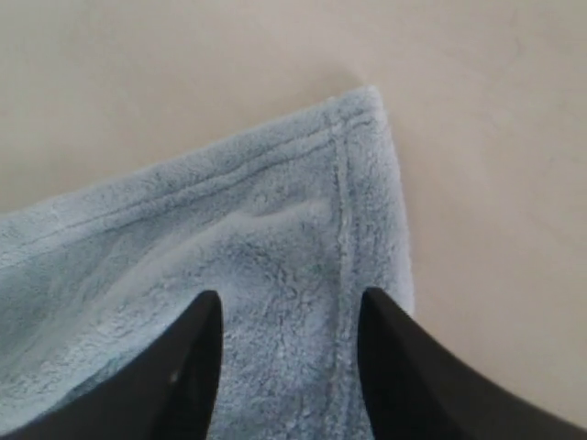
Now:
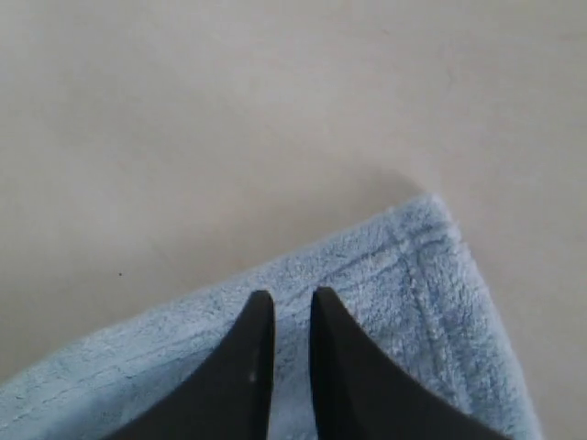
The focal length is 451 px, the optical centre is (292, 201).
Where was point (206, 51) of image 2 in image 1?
out of view
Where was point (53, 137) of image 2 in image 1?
[57, 46]
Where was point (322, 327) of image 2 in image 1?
on the gripper
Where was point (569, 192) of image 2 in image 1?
out of view
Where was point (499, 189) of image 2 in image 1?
[551, 183]
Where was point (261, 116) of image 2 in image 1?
[292, 61]
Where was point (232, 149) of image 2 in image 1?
[252, 91]
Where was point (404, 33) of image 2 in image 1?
out of view
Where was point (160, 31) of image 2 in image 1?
out of view
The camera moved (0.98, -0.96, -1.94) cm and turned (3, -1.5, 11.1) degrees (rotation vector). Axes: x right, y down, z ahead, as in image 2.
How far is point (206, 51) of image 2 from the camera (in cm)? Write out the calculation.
Match in image 1: out of view, so can't triangulate
Depth ≈ 27.7 cm
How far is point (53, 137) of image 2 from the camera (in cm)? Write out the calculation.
Match in image 1: (57, 46)
Lens distortion: small
Without the rotation = (57, 46) rotated by (-3, 1.5, -11.1) degrees = (52, 119)
Parallax in y = 119 - 137 = -18 px
Pixels from centre = 119 - 201 = -82 px
Depth = (focal length · move down - pixels from centre · move ahead) / parallax = (451 · (-0.96) - (-82) · (-1.94)) / (-18) = (-432.96 - 159.08) / (-18) = -592.04 / (-18) = 32.9 cm
